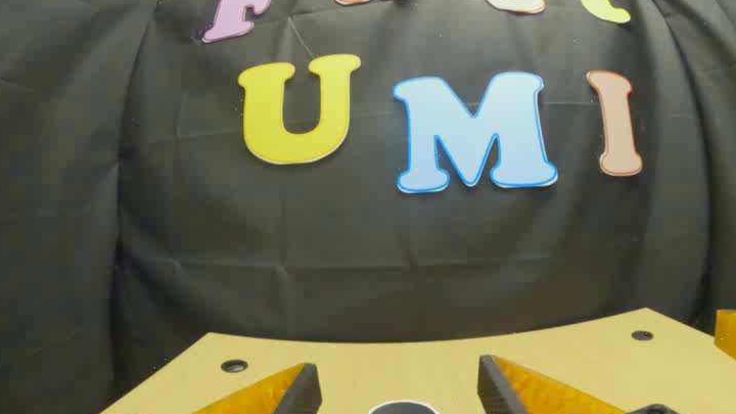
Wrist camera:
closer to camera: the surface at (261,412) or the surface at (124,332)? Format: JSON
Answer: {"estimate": "surface at (261,412)"}
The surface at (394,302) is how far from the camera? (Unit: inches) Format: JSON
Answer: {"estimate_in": 27.0}
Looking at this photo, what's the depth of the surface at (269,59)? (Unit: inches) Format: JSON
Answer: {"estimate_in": 28.3}
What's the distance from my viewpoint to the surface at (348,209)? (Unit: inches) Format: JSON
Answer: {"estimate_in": 27.6}
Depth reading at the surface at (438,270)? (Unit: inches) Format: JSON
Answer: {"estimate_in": 26.8}
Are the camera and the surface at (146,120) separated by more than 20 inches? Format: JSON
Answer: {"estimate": true}
